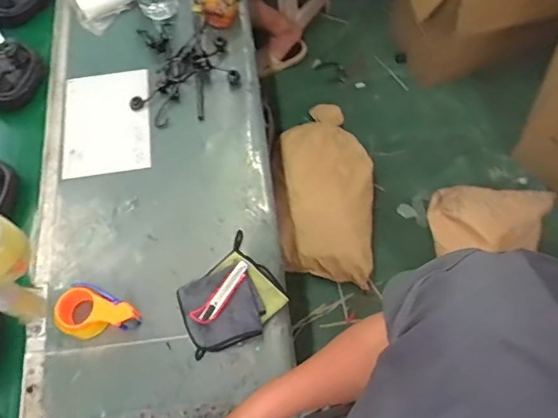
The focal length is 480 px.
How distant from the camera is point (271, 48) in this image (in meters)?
2.097

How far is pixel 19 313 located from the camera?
922 millimetres

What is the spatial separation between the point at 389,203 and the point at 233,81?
840mm

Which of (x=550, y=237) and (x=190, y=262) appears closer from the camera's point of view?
(x=190, y=262)

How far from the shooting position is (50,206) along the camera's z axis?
3.589ft

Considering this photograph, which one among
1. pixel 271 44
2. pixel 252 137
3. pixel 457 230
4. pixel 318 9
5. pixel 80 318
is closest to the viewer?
pixel 80 318

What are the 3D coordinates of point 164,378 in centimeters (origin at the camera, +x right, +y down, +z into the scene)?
(-22.4, 33.1, 94.0)

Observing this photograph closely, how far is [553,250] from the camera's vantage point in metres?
1.624

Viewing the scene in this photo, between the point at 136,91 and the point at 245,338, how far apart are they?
27.28 inches

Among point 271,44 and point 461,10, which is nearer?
point 461,10

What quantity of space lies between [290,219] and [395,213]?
432 mm

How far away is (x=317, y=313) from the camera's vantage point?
1652 mm

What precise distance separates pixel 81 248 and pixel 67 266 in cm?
4.7

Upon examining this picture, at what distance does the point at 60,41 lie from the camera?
128.2cm

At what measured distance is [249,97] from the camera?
4.013ft

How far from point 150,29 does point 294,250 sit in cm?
80.9

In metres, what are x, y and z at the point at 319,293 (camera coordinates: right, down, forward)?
(0.143, 0.296, 1.694)

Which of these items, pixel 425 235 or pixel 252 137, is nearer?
pixel 252 137

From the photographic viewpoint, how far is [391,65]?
83.23 inches

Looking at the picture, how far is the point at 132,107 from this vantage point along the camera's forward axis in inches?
47.47

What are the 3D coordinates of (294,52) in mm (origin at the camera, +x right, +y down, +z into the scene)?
(66, -680, 2102)

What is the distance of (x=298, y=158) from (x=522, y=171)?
906 mm

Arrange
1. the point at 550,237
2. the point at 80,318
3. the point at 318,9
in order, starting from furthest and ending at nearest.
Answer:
the point at 318,9 > the point at 550,237 > the point at 80,318
